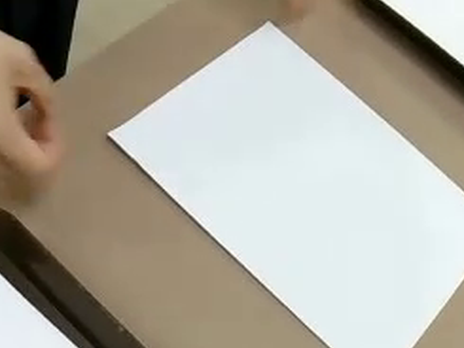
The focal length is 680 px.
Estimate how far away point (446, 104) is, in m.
0.65
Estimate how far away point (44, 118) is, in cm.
46.9
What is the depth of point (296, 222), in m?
0.55
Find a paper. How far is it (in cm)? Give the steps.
Position in the image: (332, 210)
Opposite edges: (193, 78), (438, 309)
Size in the image = sqrt((438 - 193)^2 + (309 - 78)^2) = 337 px
Physical size ≈ 29.0 cm
Distance = focal length * physical size / size in the image = 680 * 29.0 / 337 = 58.5 cm
